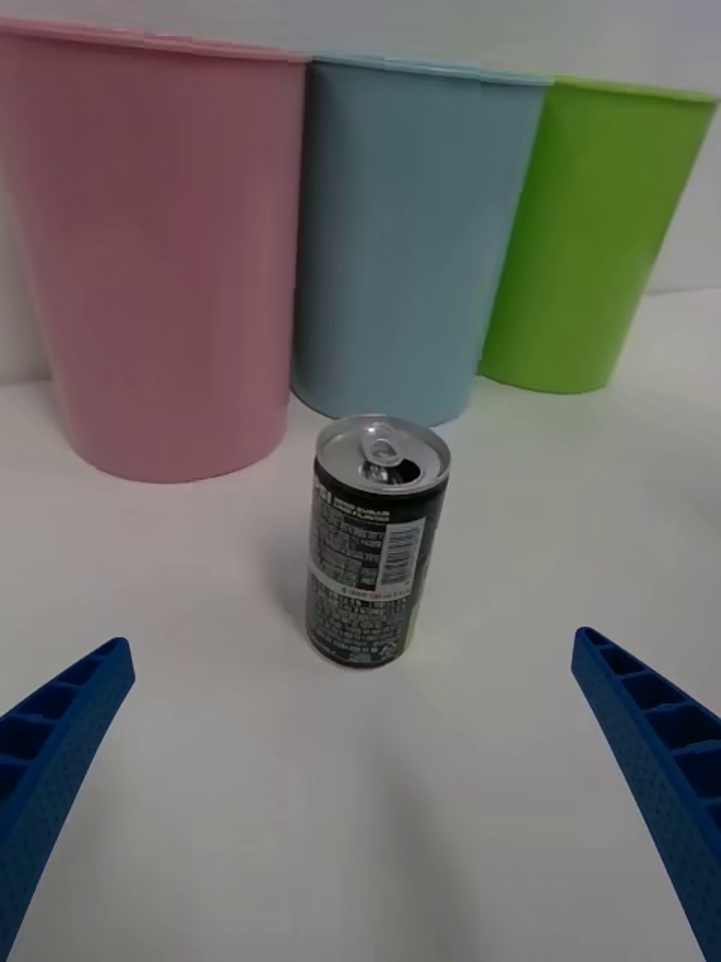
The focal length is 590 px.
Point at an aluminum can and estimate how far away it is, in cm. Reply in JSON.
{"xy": [376, 541], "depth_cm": 22.1}
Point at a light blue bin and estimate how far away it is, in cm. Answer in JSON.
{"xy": [407, 241], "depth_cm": 35.8}
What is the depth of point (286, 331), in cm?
37.1
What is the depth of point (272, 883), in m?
0.19
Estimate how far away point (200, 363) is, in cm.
32.9
